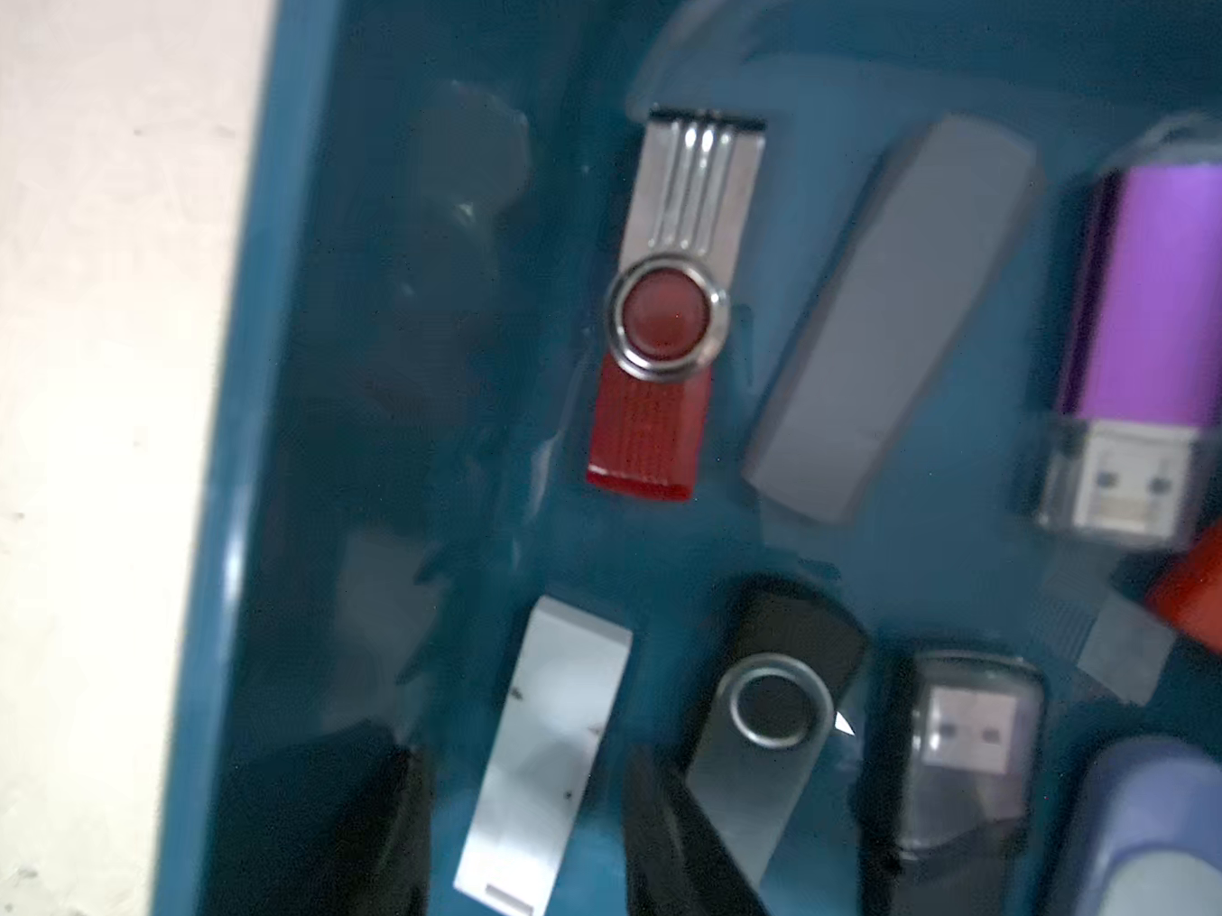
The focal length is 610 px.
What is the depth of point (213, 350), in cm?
13.0
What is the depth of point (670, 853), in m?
0.072
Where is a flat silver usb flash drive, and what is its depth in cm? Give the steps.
Pixel: (548, 758)
Edge pixels: (492, 748), (588, 778)
Size in pixels = √((588 − 492)² + (778 − 748)²) = 101 px
Real size ≈ 1.8 cm
Depth = focal length × real size / size in pixels = 610 × 1.8 / 101 = 10.9 cm
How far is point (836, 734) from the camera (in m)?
0.107
